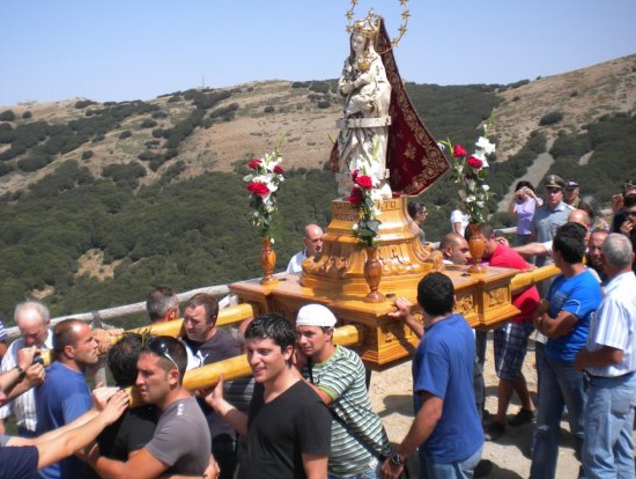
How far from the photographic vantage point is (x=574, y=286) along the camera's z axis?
14.3 ft

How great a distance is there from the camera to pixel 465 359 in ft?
11.1

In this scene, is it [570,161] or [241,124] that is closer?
[570,161]

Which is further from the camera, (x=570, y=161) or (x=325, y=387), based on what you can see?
(x=570, y=161)

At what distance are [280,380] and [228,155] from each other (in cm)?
3673

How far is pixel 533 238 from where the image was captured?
8.24m

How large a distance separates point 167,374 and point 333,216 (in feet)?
9.75

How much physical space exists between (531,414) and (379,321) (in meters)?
2.50

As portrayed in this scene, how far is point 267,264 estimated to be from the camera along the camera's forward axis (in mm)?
5559

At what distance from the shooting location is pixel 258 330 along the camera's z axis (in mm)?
2836

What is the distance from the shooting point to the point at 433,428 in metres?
3.33

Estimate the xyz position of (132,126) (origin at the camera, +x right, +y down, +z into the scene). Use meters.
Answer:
(-14.59, -8.87, 48.58)

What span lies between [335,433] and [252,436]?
52 centimetres

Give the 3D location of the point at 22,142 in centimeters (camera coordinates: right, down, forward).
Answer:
(-2190, -716, 4553)

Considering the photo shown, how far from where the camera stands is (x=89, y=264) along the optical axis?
26.9m

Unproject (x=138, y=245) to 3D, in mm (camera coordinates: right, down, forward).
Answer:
(-7642, 270, 26265)

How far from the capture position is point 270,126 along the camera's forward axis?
1703 inches

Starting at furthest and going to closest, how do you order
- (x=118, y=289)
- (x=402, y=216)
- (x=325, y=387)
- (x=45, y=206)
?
(x=45, y=206) → (x=118, y=289) → (x=402, y=216) → (x=325, y=387)

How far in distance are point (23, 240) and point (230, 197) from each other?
949 centimetres

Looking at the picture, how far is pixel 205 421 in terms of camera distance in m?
2.81

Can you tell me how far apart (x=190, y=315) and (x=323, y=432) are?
1.53m

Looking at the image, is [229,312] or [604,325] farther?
[229,312]

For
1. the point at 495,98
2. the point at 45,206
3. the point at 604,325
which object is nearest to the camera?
the point at 604,325
